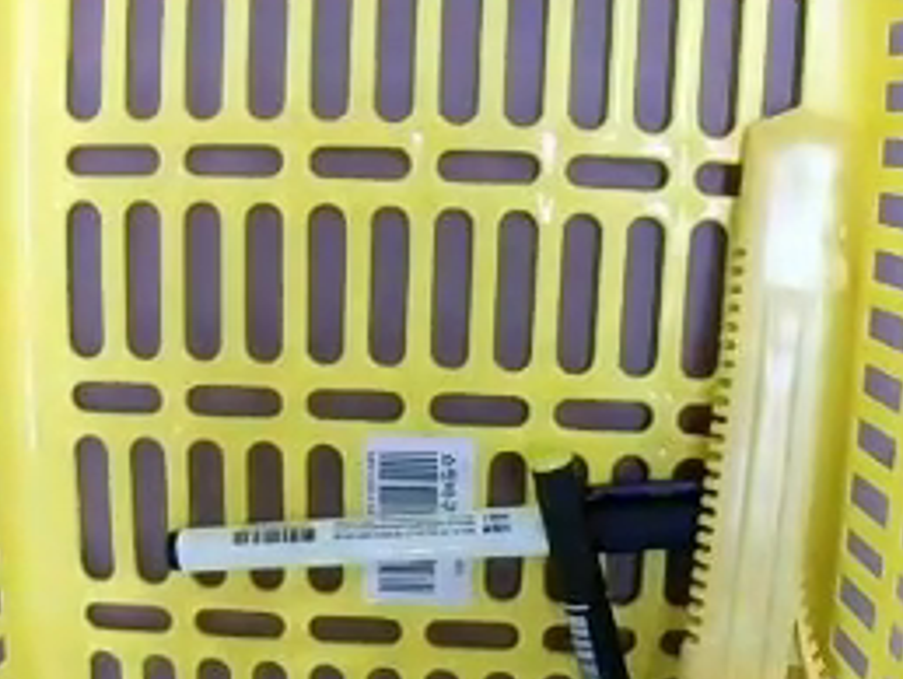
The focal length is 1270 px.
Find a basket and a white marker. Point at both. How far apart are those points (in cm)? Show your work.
Basket: pixel (33, 120), depth: about 25.7 cm
White marker: pixel (505, 533), depth: about 28.2 cm
Gap across the image: about 13.9 cm
Depth gap = 28.2 - 25.7 = 2.5 cm
Straight-line distance = sqrt(gap across the image^2 + depth gap^2) = sqrt(13.9^2 + 2.5^2) = 14.1 cm
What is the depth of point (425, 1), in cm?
25.3
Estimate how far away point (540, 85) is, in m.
0.26
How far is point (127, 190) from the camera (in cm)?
26.4
